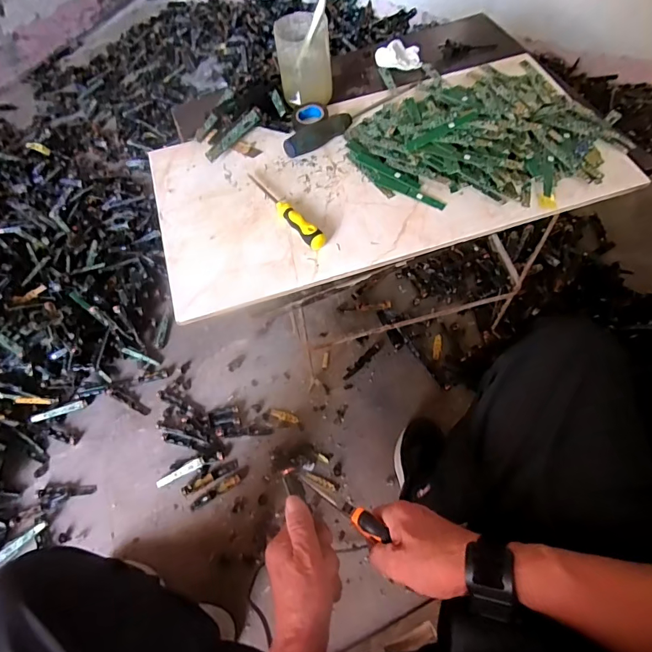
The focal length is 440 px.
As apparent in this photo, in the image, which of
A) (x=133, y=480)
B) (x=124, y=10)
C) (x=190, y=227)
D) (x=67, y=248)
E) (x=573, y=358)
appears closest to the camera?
(x=573, y=358)

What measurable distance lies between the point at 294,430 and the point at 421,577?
515 millimetres

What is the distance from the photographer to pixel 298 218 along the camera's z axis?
20.34 inches

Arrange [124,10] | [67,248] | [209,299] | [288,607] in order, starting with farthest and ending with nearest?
1. [124,10]
2. [67,248]
3. [209,299]
4. [288,607]

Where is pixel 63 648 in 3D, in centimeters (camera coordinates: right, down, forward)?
(-18.7, 23.0, 31.3)

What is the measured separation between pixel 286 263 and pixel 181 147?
25.2cm

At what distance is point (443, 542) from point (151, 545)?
1.981 ft

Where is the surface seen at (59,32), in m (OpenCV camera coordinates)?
(-0.839, -0.924, 1.384)

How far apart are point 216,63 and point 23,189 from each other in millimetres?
654

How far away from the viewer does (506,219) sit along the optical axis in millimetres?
521

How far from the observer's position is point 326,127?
0.568m

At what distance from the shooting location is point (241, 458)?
0.834m

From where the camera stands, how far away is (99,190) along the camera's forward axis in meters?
1.125

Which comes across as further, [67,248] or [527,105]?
[67,248]

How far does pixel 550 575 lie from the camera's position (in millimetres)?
317

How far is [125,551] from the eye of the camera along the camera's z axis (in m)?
0.760

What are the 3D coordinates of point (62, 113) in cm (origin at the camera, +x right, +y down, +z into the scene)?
(-76.7, -61.8, 128.0)

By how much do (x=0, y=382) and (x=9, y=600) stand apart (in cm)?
65.1

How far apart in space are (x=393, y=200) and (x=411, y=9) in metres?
1.036

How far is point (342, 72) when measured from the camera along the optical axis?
0.684 meters

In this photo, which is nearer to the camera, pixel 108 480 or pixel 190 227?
pixel 190 227

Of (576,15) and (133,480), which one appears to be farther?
(576,15)

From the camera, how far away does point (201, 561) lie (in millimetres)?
747
